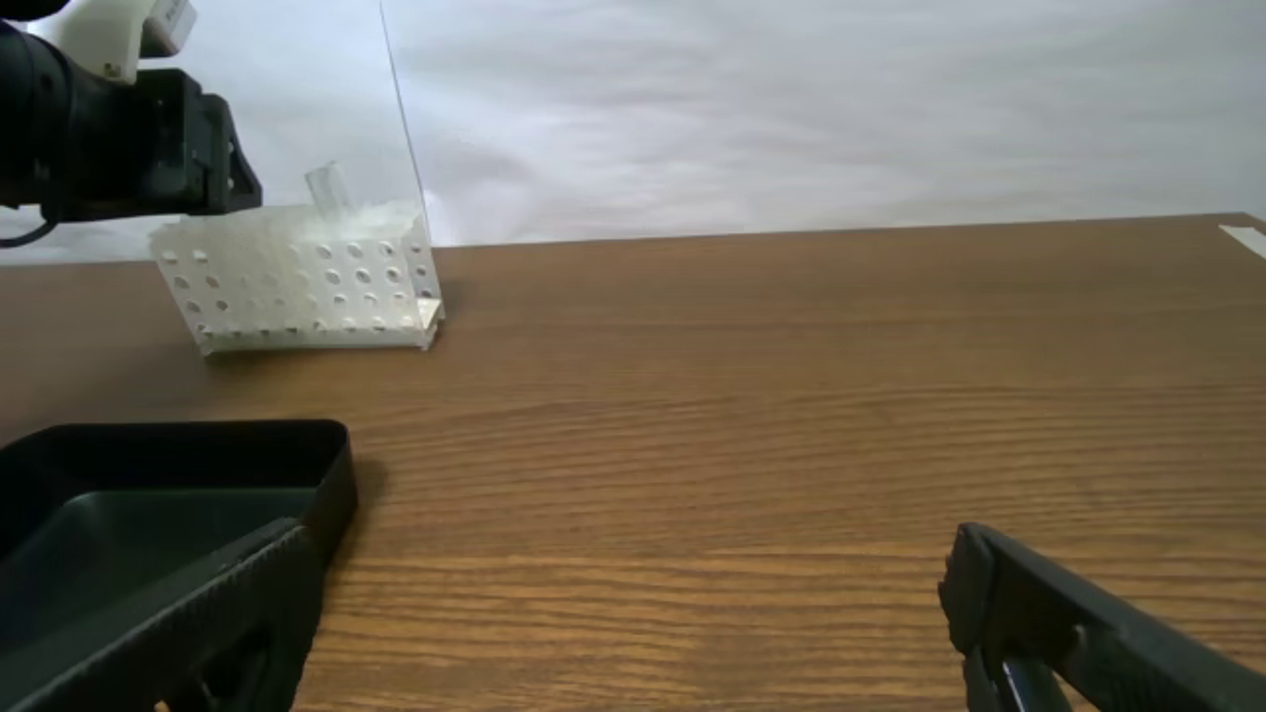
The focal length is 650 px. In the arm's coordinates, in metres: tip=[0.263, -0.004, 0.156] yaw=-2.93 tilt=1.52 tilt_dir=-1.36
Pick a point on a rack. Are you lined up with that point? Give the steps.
Rack: at (297, 283)
Spot straight below the gripper: below the picture
Error right in the picture ≈ -0.246 m
Error up in the picture ≈ 0.346 m
Picture right, in the arm's axes = (cos(yaw), sin(yaw)) = (cos(-2.93), sin(-2.93)) = (-0.978, -0.210)
Picture up, in the arm's axes = (-sin(yaw), cos(yaw)) = (0.210, -0.978)
Move = error right * picture right + error up * picture up = -0.246 * (-0.978, -0.210) + 0.346 * (0.210, -0.978) = (0.313, -0.287) m
Target = tip + move = (0.263, -0.004) + (0.313, -0.287) = (0.576, -0.291) m
Distance to move = sqrt(0.313^2 + (-0.287)^2) = 0.425 m
Lined up (within 0.02 m)? 0.425 >= 0.02, so no
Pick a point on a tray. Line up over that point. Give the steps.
Tray: at (137, 503)
Spot straight below the gripper: below the picture
Error right in the picture ≈ -0.282 m
Error up in the picture ≈ 0.188 m
Picture right, in the arm's axes = (cos(yaw), sin(yaw)) = (cos(-2.93), sin(-2.93)) = (-0.978, -0.210)
Picture up, in the arm's axes = (-sin(yaw), cos(yaw)) = (0.210, -0.978)
Move = error right * picture right + error up * picture up = -0.282 * (-0.978, -0.210) + 0.188 * (0.210, -0.978) = (0.315, -0.125) m
Target = tip + move = (0.263, -0.004) + (0.315, -0.125) = (0.578, -0.129) m
Distance to move = sqrt(0.315^2 + (-0.125)^2) = 0.339 m
Lined up before moving (within 0.02 m)? 0.339 >= 0.02, so no
